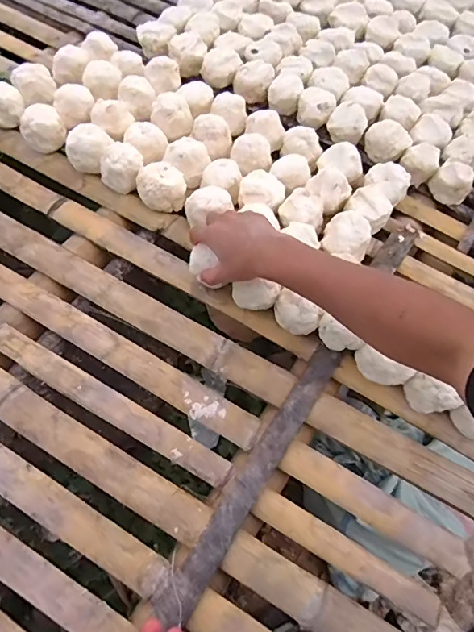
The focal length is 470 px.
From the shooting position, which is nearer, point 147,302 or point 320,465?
point 320,465

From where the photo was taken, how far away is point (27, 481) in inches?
21.74

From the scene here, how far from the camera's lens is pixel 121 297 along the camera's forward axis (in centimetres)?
67.3

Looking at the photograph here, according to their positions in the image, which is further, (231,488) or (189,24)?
(189,24)

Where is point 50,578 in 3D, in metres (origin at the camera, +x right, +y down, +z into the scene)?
(-0.202, 0.284, 0.508)

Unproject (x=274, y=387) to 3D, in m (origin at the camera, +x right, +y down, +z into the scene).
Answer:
(0.050, 0.095, 0.626)

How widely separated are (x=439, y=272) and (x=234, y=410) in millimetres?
388

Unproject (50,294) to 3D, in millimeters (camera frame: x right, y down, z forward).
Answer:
(-269, -31, 679)

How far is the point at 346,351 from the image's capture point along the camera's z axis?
2.114 ft

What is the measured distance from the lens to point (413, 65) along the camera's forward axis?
877 millimetres

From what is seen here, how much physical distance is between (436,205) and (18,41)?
0.860 meters

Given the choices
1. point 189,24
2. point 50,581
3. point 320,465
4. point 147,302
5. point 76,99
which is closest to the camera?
point 50,581

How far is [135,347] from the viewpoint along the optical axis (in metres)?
0.642

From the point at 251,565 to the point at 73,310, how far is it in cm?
40.6

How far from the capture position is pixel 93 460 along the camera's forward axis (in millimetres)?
566

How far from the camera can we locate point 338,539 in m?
0.546

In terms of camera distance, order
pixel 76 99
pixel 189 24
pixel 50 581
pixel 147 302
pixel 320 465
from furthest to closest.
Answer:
pixel 189 24 → pixel 76 99 → pixel 147 302 → pixel 320 465 → pixel 50 581

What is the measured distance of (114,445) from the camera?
22.97 inches

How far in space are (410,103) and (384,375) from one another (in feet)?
1.682

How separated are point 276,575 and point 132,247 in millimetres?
482

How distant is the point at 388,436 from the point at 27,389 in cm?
46.7

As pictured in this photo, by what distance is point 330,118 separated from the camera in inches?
32.12

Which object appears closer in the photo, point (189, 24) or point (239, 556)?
point (239, 556)
